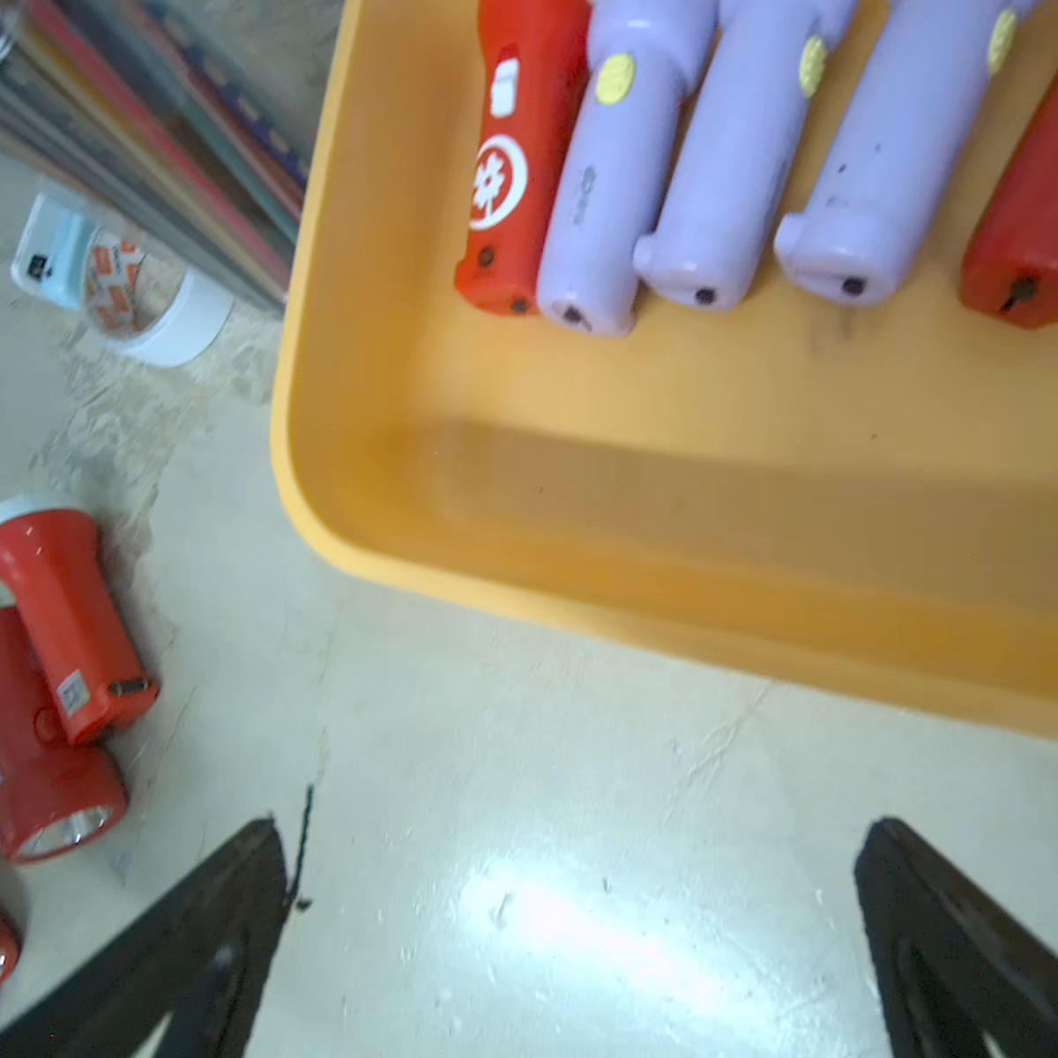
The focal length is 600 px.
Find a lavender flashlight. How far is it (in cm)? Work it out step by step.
Position in the image: (700, 255)
Edges: (691, 122), (792, 161)
Apparent size = sqrt((792 - 691)^2 + (161 - 122)^2) = 108 px
Actual size: about 3.5 cm
Distance from the camera = focal length * actual size / apparent size = 600 * 3.5 / 108 = 19.4 cm
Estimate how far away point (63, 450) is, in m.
0.356
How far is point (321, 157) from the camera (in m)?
0.206
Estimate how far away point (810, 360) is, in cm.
21.1
